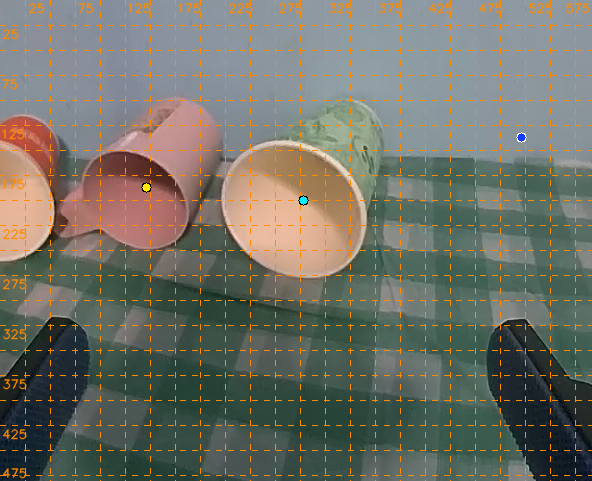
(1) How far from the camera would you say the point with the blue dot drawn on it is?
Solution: 0.407 meters
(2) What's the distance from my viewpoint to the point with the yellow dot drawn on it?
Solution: 0.365 meters
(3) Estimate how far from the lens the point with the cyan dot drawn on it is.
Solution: 0.367 meters
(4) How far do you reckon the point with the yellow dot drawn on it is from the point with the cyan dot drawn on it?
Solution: 0.110 meters
